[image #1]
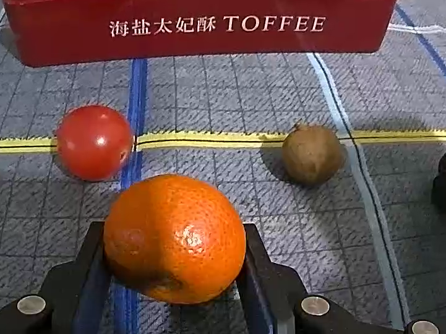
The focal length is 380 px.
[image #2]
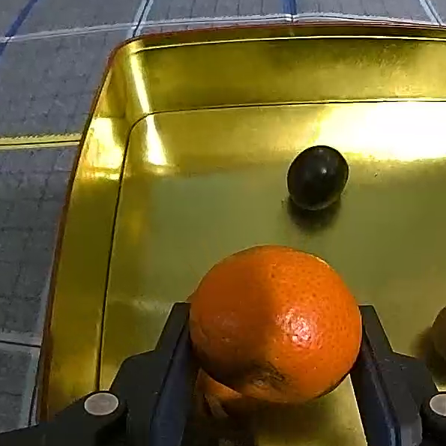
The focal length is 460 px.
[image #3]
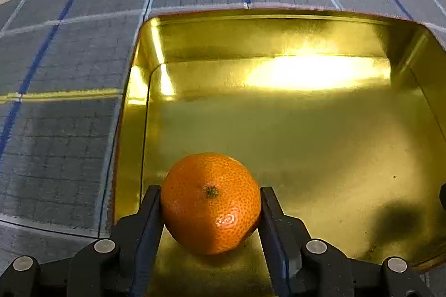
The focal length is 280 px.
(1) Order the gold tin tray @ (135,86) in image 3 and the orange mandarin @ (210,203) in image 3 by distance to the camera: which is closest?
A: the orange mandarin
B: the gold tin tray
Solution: A
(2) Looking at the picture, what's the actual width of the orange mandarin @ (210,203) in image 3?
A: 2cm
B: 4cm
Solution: B
